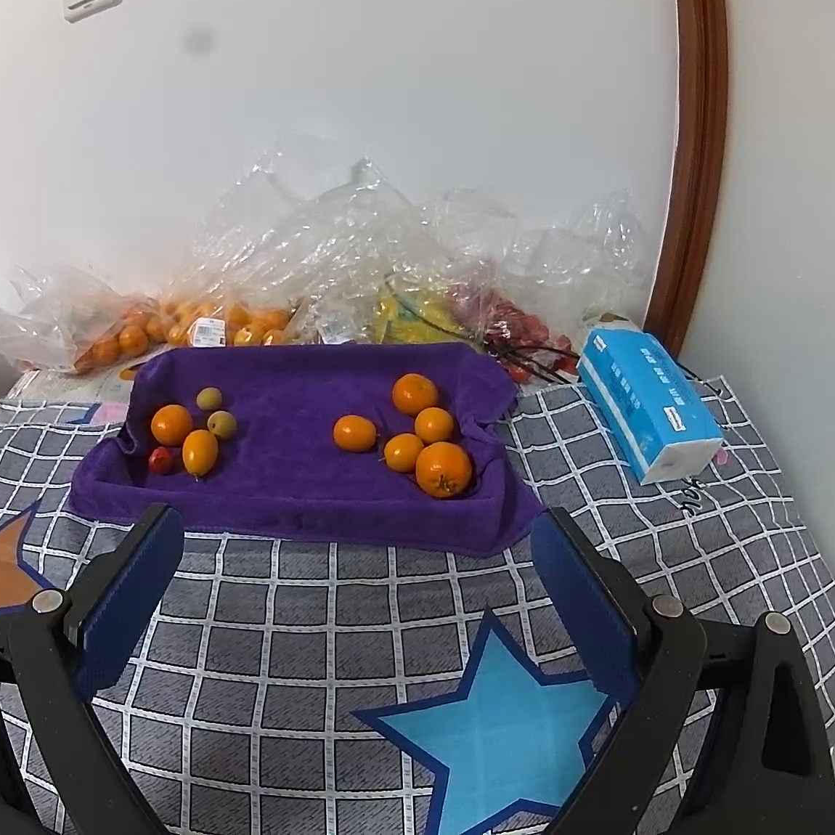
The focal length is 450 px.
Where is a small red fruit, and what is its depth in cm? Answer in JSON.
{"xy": [160, 459], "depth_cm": 36.2}
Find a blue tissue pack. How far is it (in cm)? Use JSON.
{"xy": [648, 415], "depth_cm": 31.8}
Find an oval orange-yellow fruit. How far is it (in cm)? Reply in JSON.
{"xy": [200, 451], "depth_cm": 36.4}
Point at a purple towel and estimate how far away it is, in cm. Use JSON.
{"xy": [277, 472], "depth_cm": 37.4}
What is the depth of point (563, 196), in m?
0.509
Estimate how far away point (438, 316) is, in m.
0.475
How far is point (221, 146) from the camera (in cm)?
48.3
